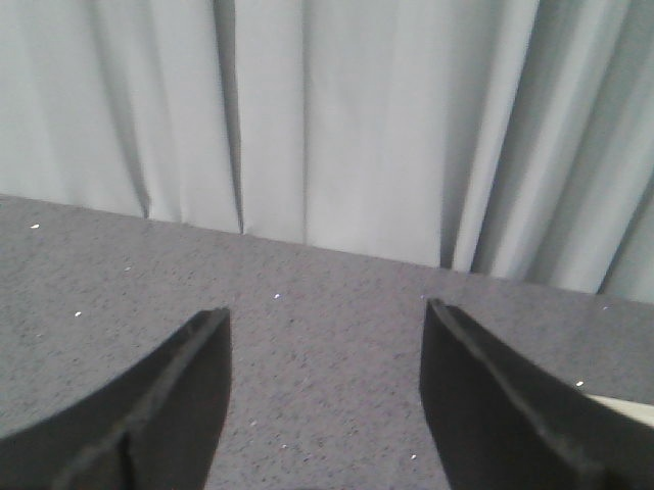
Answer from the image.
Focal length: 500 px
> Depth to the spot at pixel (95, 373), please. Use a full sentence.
The depth of the spot at pixel (95, 373) is 47.9 cm.
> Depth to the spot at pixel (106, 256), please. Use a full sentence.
The depth of the spot at pixel (106, 256) is 63.1 cm.
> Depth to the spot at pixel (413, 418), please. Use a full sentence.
The depth of the spot at pixel (413, 418) is 47.6 cm.
